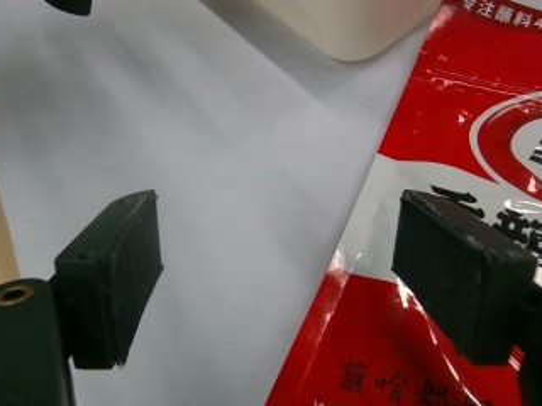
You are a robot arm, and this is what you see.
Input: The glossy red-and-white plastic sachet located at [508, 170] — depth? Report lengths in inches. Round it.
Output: About 6 in
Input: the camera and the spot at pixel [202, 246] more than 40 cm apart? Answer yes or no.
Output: No
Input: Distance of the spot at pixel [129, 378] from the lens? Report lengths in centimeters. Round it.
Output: About 15 cm
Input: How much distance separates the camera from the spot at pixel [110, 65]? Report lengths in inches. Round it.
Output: About 10 in
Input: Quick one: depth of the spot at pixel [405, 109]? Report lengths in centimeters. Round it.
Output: About 18 cm
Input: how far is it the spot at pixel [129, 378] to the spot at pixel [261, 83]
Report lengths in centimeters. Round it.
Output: About 16 cm
